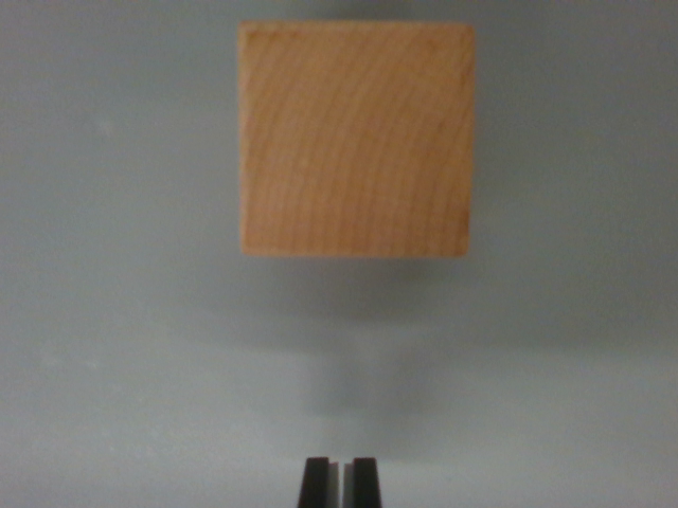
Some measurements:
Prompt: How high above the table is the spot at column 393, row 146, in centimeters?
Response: 4.3

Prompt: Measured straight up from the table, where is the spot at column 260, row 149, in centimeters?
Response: 4.3

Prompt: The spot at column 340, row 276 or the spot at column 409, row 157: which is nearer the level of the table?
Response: spot at column 340, row 276

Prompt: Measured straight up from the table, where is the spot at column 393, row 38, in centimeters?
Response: 4.3

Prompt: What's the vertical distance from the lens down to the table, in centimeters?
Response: 16.6

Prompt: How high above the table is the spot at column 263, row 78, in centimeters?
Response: 4.3

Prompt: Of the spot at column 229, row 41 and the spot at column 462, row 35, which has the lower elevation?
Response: spot at column 229, row 41

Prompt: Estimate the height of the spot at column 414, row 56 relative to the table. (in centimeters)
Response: 4.4

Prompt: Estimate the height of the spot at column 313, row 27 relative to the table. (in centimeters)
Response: 4.3

